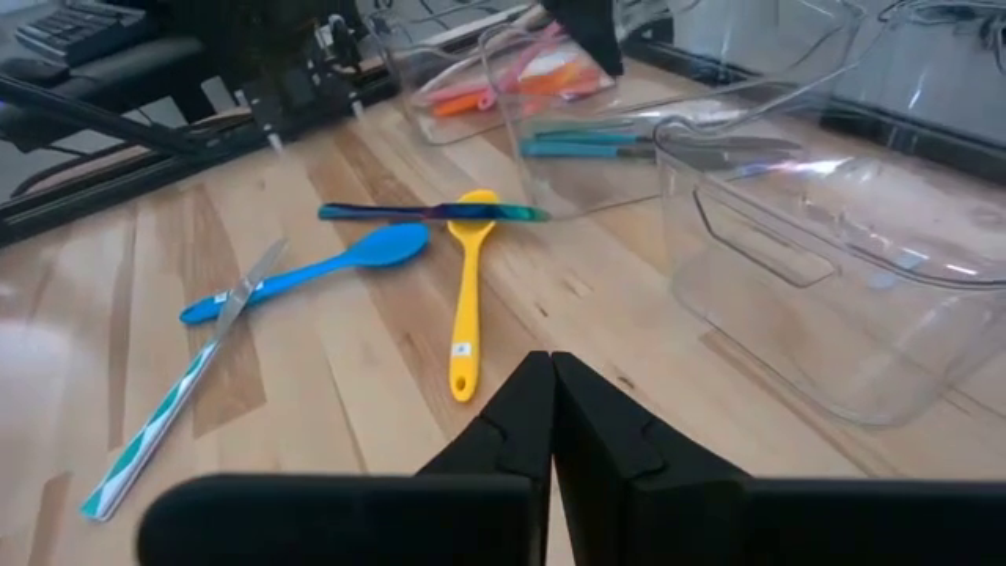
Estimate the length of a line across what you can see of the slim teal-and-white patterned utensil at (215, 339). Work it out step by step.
Real size ≈ 24.1 cm
Endpoints: (92, 517), (284, 241)
Size in pixels = sqrt((284 - 92)^2 + (517 - 241)^2) = 336 px
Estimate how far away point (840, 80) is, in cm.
44.6
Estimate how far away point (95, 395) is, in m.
0.356
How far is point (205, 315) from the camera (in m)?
0.388
